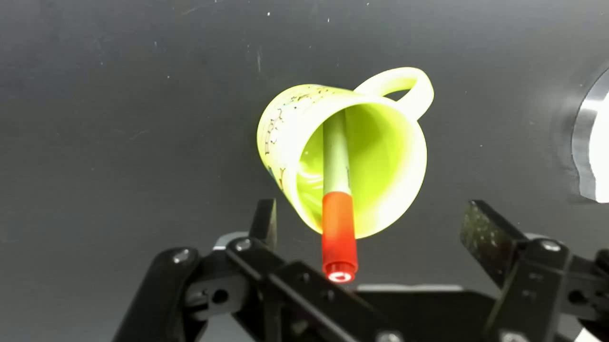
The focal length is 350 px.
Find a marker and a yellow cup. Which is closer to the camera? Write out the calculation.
Marker: at (339, 250), depth ≈ 17.7 cm
Yellow cup: at (386, 139), depth ≈ 22.8 cm
Comparison: 17.7 < 22.8
Closer to the camera: marker
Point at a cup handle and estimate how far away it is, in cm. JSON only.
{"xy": [402, 79], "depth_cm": 24.1}
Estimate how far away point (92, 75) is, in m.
0.22
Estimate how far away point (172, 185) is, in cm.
26.0
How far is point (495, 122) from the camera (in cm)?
34.2
